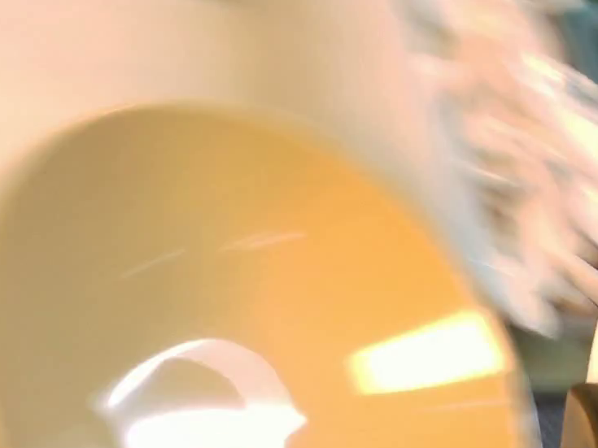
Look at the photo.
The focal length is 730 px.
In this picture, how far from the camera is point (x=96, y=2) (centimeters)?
49.9 cm
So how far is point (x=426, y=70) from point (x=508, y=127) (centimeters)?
8.3 cm
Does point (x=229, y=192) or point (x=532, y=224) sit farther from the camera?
point (x=532, y=224)
